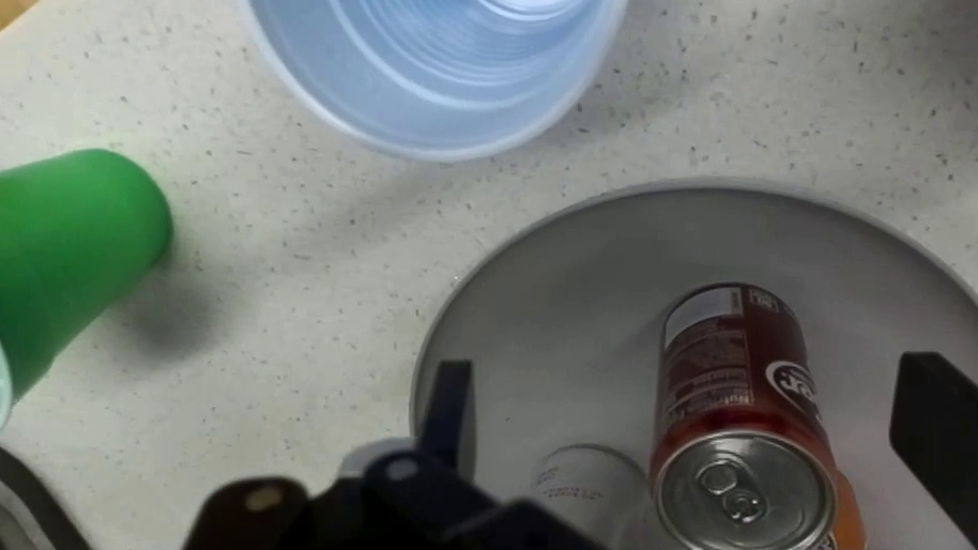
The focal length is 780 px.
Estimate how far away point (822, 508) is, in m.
0.23
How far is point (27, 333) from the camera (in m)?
0.26
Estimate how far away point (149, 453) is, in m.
0.43
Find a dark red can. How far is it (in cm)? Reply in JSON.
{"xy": [739, 372], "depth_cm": 25.2}
